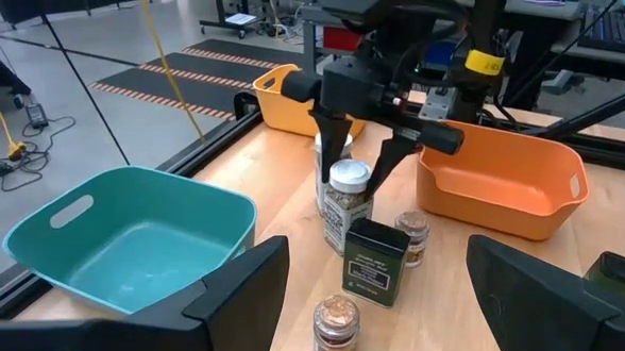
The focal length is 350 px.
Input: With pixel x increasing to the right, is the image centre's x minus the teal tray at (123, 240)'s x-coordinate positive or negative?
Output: positive
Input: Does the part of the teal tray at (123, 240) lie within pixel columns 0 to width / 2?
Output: yes
